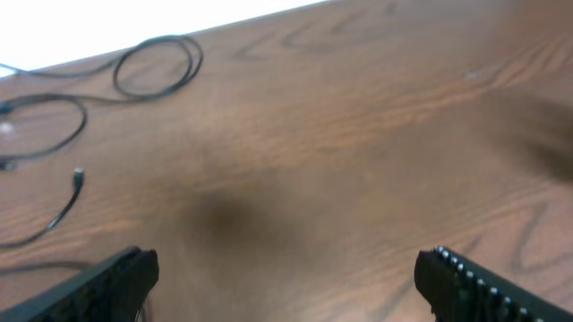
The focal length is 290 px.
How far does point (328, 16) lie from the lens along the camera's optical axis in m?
0.584

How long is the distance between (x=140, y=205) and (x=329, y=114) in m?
0.292

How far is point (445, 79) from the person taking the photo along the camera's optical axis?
0.491 meters

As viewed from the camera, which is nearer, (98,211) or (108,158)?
(98,211)

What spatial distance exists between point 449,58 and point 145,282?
590mm

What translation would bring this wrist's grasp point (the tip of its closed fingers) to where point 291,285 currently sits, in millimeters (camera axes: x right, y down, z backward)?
(4, 102, -220)

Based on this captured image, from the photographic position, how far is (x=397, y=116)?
0.445m

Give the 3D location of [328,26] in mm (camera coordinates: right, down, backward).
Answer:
(77, -263, -566)

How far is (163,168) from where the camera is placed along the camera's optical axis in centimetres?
39.1

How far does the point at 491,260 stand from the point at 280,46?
1.488 ft

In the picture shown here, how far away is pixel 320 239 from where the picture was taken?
343mm

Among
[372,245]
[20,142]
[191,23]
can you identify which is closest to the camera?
[372,245]

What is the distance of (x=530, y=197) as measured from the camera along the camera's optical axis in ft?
1.233

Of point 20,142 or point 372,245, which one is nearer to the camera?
point 372,245

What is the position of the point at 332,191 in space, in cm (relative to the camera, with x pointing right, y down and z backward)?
(5.7, 4.0, -37.6)

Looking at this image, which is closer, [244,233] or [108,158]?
[244,233]

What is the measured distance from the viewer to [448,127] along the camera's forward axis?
0.436 meters

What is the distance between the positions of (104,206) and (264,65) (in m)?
0.324

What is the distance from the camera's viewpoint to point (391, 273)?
32.4 cm

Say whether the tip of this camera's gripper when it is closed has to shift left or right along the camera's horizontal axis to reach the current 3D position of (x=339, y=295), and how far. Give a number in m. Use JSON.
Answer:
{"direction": "right", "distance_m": 0.056}

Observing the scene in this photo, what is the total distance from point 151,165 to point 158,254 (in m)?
0.124

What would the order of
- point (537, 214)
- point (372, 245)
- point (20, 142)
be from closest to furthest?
1. point (372, 245)
2. point (537, 214)
3. point (20, 142)

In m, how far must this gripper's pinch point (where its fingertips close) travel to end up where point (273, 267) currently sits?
0.246

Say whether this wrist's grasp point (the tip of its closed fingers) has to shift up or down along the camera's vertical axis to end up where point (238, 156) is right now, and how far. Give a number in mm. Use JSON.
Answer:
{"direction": "up", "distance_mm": 41}

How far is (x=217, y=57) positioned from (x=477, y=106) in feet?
1.447

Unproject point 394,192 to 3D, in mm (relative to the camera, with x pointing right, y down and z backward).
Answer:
(137, 41, -377)

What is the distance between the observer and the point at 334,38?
1.790ft
